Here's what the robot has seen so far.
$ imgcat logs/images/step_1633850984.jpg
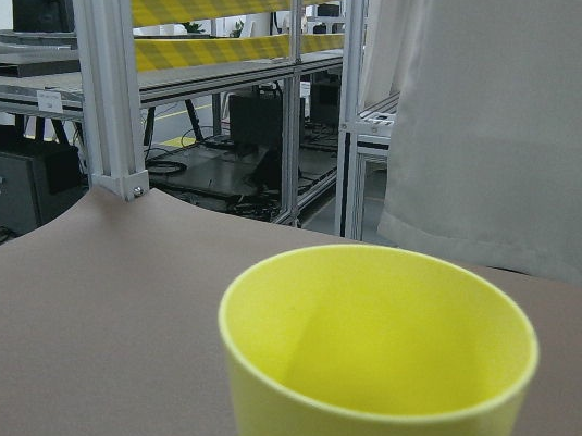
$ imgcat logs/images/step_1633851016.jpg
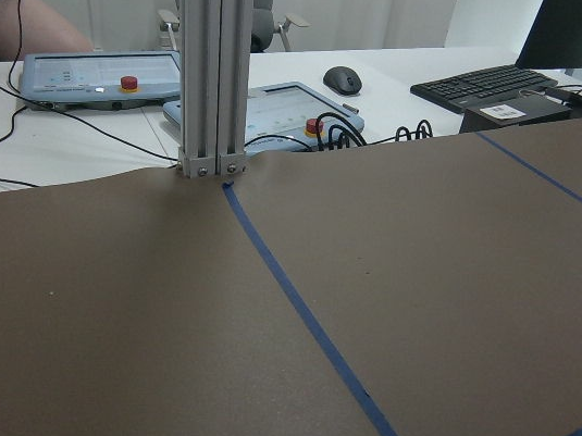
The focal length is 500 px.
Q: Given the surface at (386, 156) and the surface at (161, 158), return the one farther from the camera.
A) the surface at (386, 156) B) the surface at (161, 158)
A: B
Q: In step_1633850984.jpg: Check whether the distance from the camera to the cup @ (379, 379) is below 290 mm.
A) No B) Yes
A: B
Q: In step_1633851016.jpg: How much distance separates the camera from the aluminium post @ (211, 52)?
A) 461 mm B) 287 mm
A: A
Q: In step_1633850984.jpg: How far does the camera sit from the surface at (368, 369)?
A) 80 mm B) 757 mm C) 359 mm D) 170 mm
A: D
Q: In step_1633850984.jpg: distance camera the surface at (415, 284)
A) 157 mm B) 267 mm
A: A
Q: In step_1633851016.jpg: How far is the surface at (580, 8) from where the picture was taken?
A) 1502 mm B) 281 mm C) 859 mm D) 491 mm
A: C
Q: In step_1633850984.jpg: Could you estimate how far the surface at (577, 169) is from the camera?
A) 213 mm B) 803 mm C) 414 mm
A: B
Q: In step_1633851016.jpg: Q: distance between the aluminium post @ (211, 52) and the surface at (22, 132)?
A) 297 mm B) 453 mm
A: B
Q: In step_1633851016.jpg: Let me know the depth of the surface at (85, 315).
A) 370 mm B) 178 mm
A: A
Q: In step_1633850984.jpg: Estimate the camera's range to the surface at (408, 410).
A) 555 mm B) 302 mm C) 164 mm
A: C
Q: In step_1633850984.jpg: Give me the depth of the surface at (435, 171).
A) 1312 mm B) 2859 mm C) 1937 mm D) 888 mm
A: D
